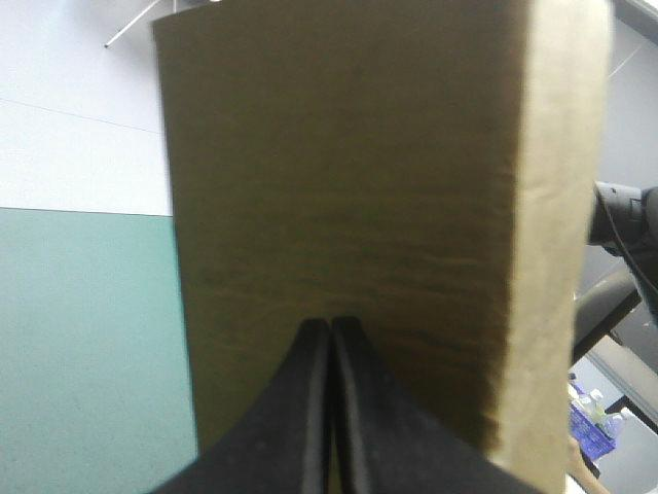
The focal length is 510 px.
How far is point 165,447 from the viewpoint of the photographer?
21.01 inches

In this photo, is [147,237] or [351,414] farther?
[147,237]

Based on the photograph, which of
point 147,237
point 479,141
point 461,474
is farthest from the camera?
point 147,237

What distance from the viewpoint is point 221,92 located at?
13.4cm

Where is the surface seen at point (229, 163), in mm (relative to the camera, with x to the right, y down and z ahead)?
(-26, -16, 137)

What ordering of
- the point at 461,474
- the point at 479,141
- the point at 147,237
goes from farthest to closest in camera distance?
the point at 147,237
the point at 479,141
the point at 461,474

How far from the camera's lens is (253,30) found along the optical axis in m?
0.125

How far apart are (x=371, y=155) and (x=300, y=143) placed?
0.063ft

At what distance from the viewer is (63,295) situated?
60.1 cm

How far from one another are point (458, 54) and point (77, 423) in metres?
0.524

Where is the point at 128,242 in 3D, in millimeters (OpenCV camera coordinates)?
(-291, 30, 754)

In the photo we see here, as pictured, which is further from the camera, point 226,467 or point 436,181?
point 436,181

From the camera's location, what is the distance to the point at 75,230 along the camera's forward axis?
0.701 meters

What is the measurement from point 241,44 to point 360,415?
0.093m

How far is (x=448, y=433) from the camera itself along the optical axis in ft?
0.234

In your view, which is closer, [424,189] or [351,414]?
[351,414]

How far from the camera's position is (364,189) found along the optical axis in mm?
119

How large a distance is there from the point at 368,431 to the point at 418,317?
0.049 meters

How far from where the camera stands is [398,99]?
0.364ft

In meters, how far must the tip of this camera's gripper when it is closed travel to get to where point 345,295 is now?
0.015

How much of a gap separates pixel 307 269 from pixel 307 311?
12 mm

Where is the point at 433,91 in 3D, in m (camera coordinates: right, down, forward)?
(0.023, -0.027, 0.107)

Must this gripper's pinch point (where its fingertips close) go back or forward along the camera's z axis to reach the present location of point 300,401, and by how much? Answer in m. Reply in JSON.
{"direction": "back", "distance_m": 0.039}

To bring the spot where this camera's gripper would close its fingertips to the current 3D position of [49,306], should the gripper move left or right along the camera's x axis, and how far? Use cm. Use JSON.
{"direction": "left", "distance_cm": 31.1}

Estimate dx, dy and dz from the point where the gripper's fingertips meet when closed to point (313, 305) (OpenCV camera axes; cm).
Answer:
(-0.5, -1.0, 1.2)

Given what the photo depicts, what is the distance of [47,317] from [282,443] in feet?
1.913

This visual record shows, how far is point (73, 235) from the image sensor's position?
0.689m
